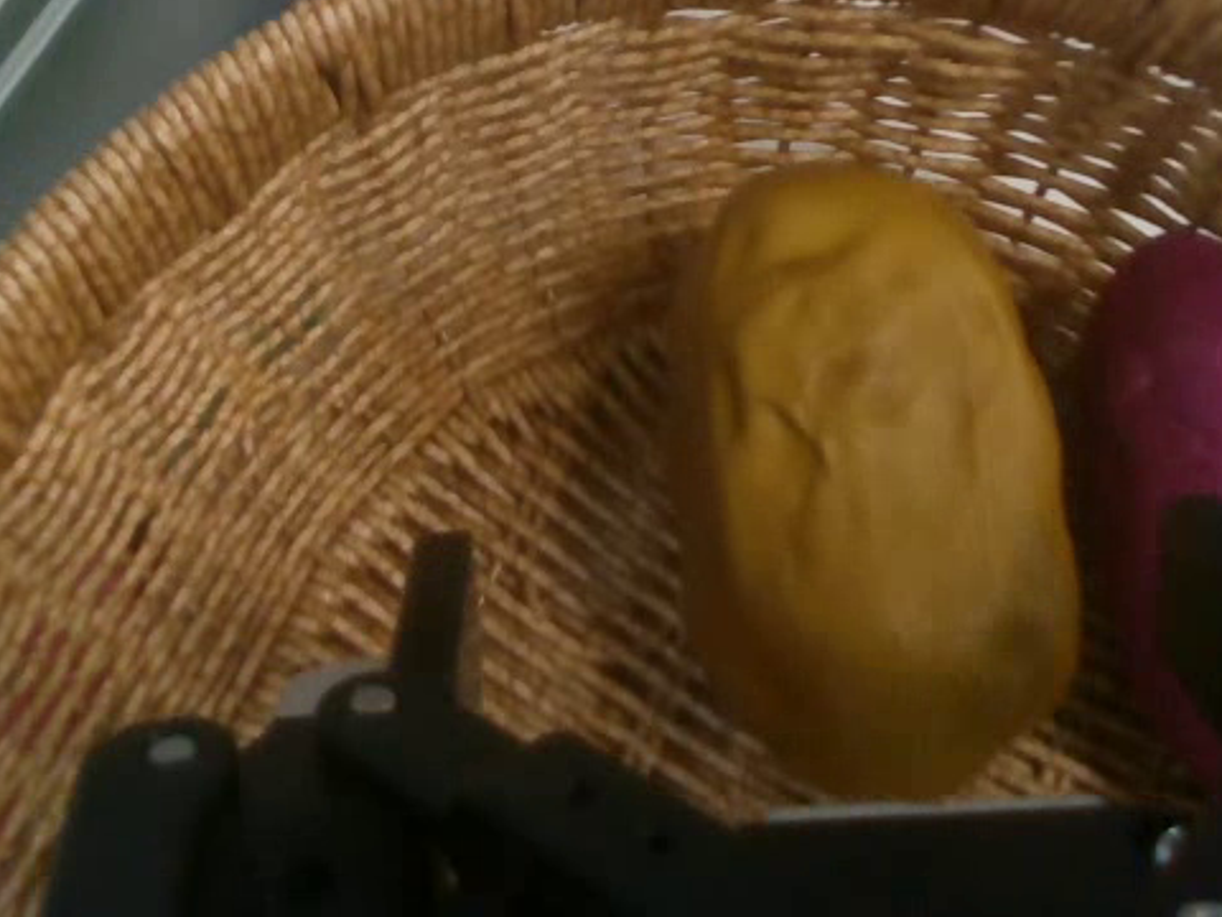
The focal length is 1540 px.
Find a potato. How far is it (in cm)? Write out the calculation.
Location: (866, 459)
Opposite edges: (672, 503), (1059, 460)
Apparent span = sqrt((1059 - 672)^2 + (503 - 460)^2) = 389 px
Actual span ≈ 5.5 cm
Depth = focal length * actual span / apparent span = 1540 * 5.5 / 389 = 21.8 cm
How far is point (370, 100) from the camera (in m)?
0.240
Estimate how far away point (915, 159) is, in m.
0.266
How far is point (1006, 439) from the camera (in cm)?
21.4
